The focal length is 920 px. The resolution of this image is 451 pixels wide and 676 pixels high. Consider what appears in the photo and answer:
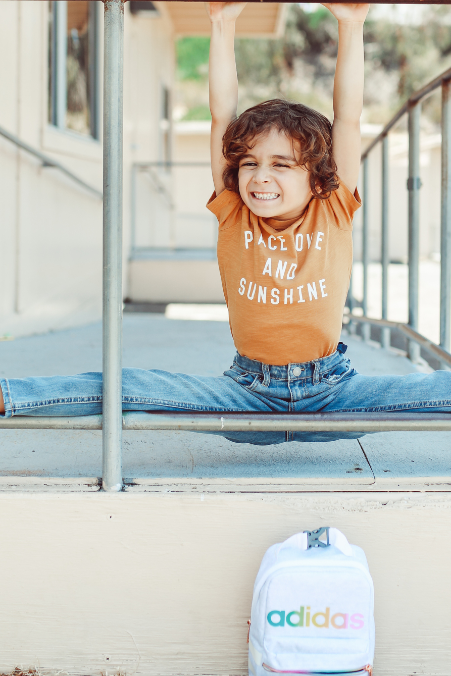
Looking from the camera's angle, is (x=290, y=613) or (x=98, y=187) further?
(x=98, y=187)

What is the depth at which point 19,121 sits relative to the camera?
14.0 ft

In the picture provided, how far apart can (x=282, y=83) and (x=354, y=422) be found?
29190 mm

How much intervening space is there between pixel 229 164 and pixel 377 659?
1103 mm

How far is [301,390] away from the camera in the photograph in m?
2.04

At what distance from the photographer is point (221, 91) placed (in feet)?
6.82

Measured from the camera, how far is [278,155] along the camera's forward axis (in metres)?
1.97

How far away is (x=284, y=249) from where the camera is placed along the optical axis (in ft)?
6.64

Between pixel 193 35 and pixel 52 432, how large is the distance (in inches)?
429

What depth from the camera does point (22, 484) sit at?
6.56 ft

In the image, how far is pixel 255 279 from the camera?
2.03 meters

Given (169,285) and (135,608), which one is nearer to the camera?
(135,608)

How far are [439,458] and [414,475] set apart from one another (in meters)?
0.17

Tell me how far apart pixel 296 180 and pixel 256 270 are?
217mm

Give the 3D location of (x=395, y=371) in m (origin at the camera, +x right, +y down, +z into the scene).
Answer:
(0.60, 0.12, 3.28)

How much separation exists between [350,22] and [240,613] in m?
1.25

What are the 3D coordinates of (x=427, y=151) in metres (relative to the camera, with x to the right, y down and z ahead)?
(4.64, -4.28, 20.69)

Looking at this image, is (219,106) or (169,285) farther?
(169,285)

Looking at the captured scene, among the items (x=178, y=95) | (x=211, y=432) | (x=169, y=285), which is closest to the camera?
(x=211, y=432)

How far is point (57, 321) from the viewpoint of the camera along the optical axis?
17.4 ft

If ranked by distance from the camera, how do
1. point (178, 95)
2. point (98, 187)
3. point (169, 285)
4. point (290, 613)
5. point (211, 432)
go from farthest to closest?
point (178, 95) > point (169, 285) > point (98, 187) > point (211, 432) > point (290, 613)

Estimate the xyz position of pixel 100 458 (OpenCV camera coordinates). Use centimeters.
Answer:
(-29, 27, 219)

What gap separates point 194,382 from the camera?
6.75 ft
